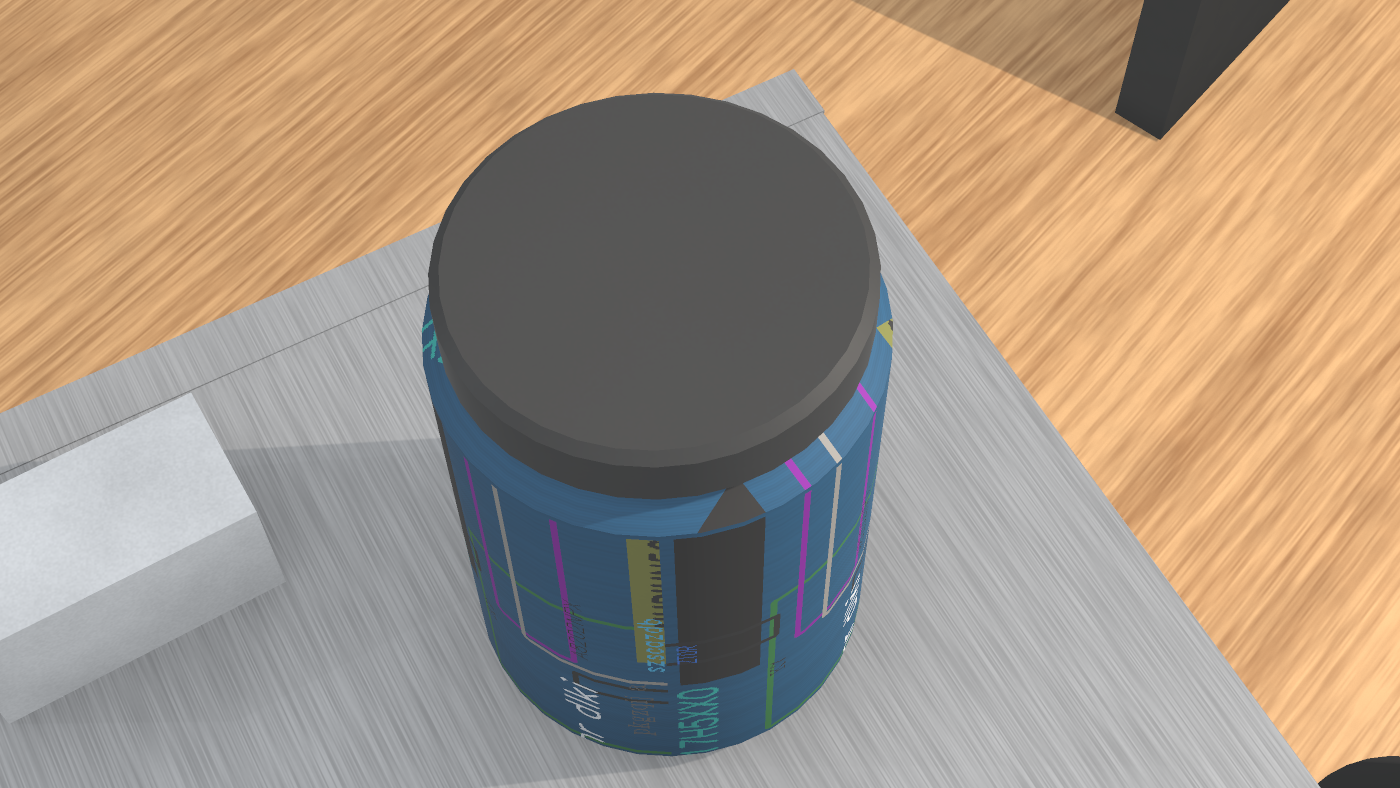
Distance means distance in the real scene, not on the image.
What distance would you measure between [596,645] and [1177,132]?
1.506 meters

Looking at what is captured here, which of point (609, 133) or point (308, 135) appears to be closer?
point (609, 133)

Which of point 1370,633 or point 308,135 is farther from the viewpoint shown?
point 308,135

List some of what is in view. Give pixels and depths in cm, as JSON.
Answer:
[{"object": "jar", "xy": [661, 414], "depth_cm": 33.1}]

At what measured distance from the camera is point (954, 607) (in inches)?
17.83

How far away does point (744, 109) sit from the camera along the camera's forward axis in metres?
0.364

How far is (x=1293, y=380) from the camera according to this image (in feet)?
5.460

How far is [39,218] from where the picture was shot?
69.34 inches

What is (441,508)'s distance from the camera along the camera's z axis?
18.39 inches

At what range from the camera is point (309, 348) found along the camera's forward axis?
0.490 metres

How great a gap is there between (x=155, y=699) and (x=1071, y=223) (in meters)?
1.392

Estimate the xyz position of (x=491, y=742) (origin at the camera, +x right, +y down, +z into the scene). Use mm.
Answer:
(-45, 75, 438)

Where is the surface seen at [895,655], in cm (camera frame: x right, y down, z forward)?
(4.3, 5.8, 44.7)

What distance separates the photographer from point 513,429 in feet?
1.092

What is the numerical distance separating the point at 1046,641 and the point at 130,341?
136.6cm

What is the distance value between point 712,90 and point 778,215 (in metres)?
1.495

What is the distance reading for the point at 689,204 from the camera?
0.353 m

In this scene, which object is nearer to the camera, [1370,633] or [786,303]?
[786,303]
